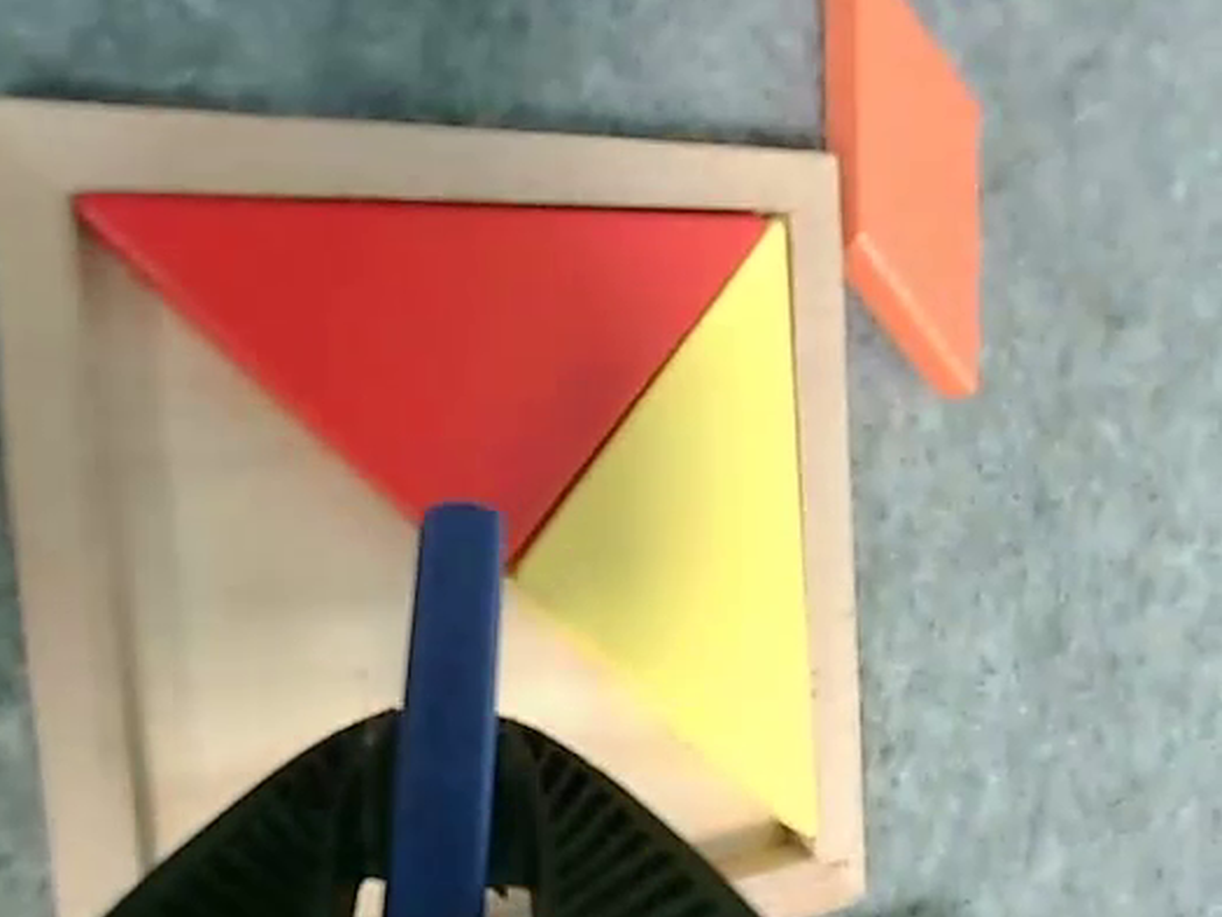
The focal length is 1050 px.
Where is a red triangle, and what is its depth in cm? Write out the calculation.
Position in the image: (462, 348)
Opposite edges: (411, 516), (421, 203)
Apparent size = √((421 - 411)² + (516 - 203)²) = 313 px
Physical size ≈ 4.1 cm
Distance from the camera = focal length × physical size / apparent size = 1050 × 4.1 / 313 = 13.8 cm
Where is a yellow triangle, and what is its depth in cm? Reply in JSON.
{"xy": [670, 554], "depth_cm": 15.6}
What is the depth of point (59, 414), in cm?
12.3
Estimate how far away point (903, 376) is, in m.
0.18
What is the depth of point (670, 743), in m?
0.17
